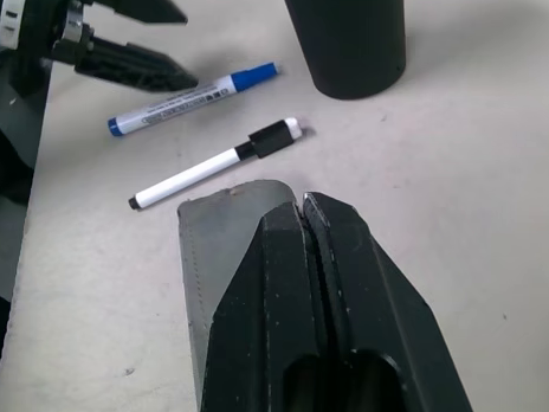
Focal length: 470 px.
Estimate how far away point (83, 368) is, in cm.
22.0
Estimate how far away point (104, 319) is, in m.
0.236
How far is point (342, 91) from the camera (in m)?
0.290
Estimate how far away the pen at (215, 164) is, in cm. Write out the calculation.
True size ≈ 11.1 cm
Edges: (130, 205), (300, 125)
Apparent size = √((300 − 130)² + (205 − 125)²) = 188 px
Distance from the camera = focal length × true size / apparent size = 470 × 11.1 / 188 = 27.8 cm
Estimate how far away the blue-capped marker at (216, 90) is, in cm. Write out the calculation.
True size ≈ 12.6 cm
Edges: (111, 129), (276, 68)
Apparent size = √((276 − 111)² + (129 − 68)²) = 176 px
Distance from the camera = focal length × true size / apparent size = 470 × 12.6 / 176 = 33.6 cm
